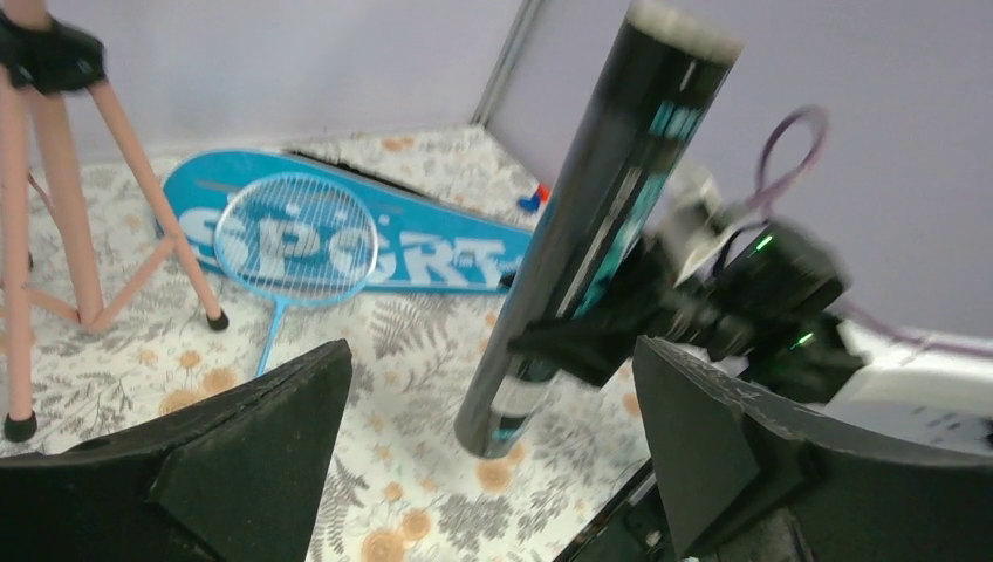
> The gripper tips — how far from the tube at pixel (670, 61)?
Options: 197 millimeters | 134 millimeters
197 millimeters
